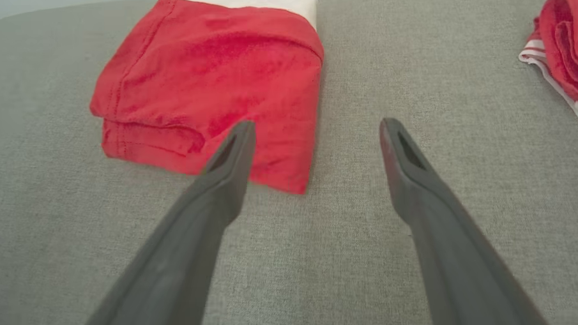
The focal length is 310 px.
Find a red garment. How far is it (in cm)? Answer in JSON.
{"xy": [214, 66], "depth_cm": 24.1}
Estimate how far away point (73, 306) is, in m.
0.19
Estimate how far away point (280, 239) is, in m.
0.20
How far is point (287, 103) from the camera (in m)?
0.22
